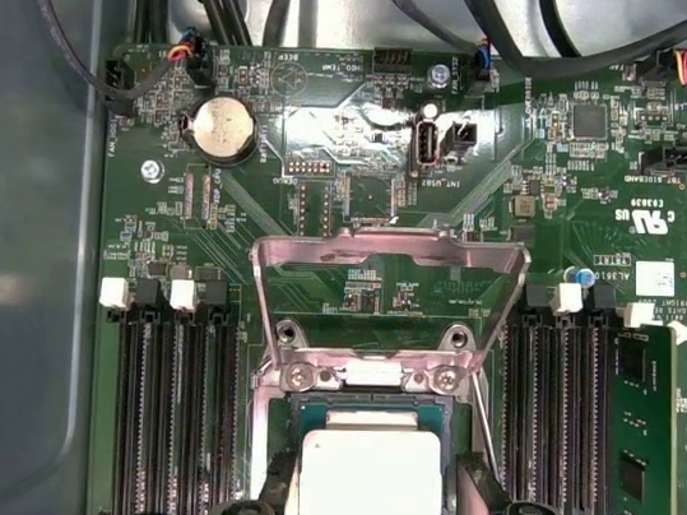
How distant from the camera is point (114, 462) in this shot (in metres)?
0.159

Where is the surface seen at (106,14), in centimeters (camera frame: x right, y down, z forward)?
(-7.9, -8.1, 16.9)

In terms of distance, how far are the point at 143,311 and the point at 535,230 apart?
128 millimetres

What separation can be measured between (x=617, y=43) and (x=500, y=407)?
140 mm

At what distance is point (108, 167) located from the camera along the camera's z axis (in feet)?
0.550

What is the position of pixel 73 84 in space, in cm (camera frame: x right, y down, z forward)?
(-8.2, -5.2, 15.2)

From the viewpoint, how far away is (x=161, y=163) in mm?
167

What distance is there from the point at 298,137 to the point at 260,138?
13 mm

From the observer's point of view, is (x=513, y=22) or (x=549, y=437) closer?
(x=549, y=437)

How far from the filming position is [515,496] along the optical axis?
0.159 m

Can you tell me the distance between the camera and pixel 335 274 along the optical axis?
0.546ft

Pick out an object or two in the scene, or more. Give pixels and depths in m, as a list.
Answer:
- cpu (371, 491): 0.149 m
- motherboard socket (363, 380): 0.159 m
- green memory stick (640, 434): 0.144 m

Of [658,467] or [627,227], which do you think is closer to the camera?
[658,467]

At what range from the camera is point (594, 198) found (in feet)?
0.554

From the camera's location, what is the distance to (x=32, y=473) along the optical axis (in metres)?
0.138

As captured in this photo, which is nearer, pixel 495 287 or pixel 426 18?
pixel 426 18

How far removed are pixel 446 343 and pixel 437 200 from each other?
0.047 m

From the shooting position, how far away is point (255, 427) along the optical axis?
16.1 cm
